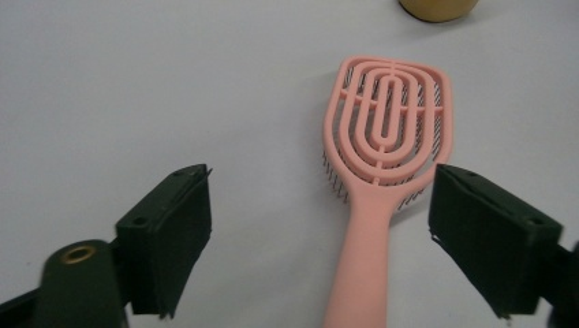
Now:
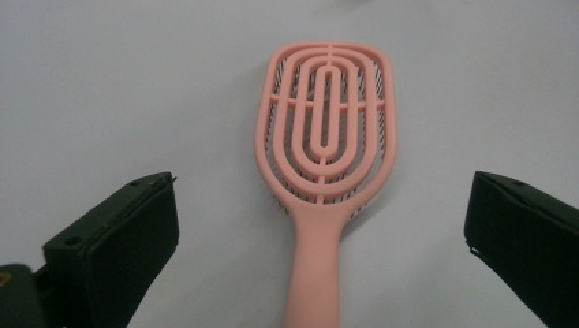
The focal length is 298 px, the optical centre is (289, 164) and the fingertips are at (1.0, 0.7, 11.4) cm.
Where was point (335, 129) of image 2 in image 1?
[395, 125]
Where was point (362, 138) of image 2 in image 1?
[419, 136]
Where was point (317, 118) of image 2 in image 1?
[379, 115]
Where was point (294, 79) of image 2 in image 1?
[360, 83]
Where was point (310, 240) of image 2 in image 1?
[365, 213]
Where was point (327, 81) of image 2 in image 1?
[389, 88]
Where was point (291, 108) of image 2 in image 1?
[357, 104]
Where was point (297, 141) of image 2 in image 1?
[360, 130]
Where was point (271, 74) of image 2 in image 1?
[341, 75]
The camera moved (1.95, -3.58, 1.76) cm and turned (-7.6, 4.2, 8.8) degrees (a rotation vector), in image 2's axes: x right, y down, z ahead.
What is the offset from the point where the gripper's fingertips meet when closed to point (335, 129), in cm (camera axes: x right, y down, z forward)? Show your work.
Match in image 1: (395, 125)
Lens distortion: small
With the camera's turn undone = (395, 125) rotated by (7.6, -4.2, -8.8) degrees = (364, 71)
Disparity in y = 71 - 129 = -58 px
Pixels from centre = 71 - 164 = -93 px
Depth = (focal length * move down - pixels from centre * move ahead) / disparity = (298 * (-3.58) - (-93) * 1.76) / (-58) = (-1066.84 - (-163.68)) / (-58) = -903.16 / (-58) = 15.6 cm
Right of the camera = (x - centre x) * depth / focal length = (335 - 289) * 15.6 / 298 = 2.4 cm
Down from the camera = (y - centre y) * depth / focal length = (129 - 164) * 15.6 / 298 = -1.8 cm
Offset = (right, down, depth) - fingertips = (2.4, -1.8, 15.6) - (1.0, 0.7, 11.4) = (1.4, -2.5, 4.2) cm
Between the fingers? no
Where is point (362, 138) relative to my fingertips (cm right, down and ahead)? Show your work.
Match in image 1: (419, 136)
Lens distortion: small
With the camera's turn undone = (419, 136) rotated by (7.6, -4.2, -8.8) degrees = (388, 79)
Disparity in y = 79 - 138 = -59 px
Pixels from centre = 79 - 164 = -85 px
Depth = (focal length * move down - pixels from centre * move ahead) / disparity = (298 * (-3.58) - (-85) * 1.76) / (-59) = (-1066.84 - (-149.6)) / (-59) = -917.24 / (-59) = 15.5 cm
Right of the camera = (x - centre x) * depth / focal length = (362 - 289) * 15.5 / 298 = 3.8 cm
Down from the camera = (y - centre y) * depth / focal length = (138 - 164) * 15.5 / 298 = -1.4 cm
Offset = (right, down, depth) - fingertips = (3.8, -1.4, 15.5) - (1.0, 0.7, 11.4) = (2.8, -2.1, 4.1) cm
Between the fingers? no
